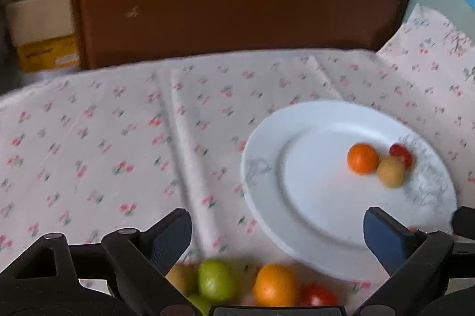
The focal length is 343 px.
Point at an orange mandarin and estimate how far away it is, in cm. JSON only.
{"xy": [363, 159], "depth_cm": 30.1}
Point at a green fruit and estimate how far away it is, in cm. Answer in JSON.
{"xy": [215, 279], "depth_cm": 20.1}
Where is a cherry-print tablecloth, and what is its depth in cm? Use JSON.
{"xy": [94, 135], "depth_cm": 29.9}
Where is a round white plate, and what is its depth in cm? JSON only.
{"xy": [291, 213], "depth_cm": 26.5}
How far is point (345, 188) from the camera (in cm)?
29.8
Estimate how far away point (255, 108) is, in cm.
36.3
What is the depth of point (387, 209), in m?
0.286
